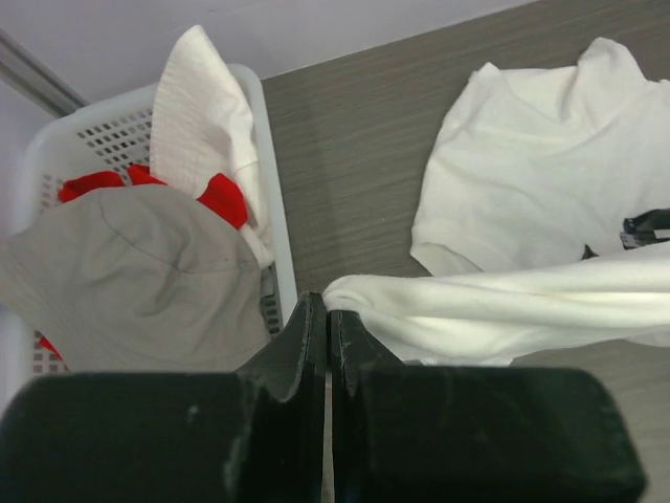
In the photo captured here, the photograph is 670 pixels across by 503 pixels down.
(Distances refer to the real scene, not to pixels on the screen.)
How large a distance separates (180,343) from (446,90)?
0.389 meters

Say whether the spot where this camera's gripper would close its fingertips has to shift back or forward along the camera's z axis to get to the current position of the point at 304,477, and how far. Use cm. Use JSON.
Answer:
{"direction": "back", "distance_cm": 8.0}

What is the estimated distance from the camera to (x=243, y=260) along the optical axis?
35.5 cm

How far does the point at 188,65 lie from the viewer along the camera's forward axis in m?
0.371

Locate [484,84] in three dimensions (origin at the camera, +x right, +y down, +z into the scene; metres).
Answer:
(0.161, -0.184, 0.443)

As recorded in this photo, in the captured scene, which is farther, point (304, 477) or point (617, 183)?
point (617, 183)

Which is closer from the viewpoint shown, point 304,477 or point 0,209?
point 304,477

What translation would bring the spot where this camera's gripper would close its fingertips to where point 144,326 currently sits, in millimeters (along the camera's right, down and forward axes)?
(-146, 39, 171)

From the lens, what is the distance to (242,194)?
37.6 centimetres

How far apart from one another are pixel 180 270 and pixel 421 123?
1.003ft

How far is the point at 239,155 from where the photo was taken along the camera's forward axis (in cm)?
37.0

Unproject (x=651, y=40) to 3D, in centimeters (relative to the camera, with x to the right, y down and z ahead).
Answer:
(34.4, -23.3, 44.4)

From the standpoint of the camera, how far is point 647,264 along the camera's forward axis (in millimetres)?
135

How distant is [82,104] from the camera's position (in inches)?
19.12

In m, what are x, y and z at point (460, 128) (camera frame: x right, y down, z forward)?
(0.136, -0.138, 0.450)

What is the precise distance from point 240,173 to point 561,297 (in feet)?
0.972

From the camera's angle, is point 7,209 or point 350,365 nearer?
point 350,365

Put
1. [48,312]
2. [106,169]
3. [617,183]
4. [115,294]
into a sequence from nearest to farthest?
[115,294] < [48,312] < [617,183] < [106,169]

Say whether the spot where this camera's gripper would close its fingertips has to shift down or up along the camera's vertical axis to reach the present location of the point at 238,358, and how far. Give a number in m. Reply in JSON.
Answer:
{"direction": "down", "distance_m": 0.074}

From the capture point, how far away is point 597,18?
464 millimetres

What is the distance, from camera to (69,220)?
33.4cm

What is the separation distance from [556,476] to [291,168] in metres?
0.468

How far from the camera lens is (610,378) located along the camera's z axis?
14.12 inches

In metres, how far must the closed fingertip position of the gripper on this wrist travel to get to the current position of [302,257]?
0.297

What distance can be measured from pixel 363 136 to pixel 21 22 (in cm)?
35.7

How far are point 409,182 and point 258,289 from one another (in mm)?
200

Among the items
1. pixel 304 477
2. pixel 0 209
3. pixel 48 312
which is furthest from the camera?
pixel 0 209
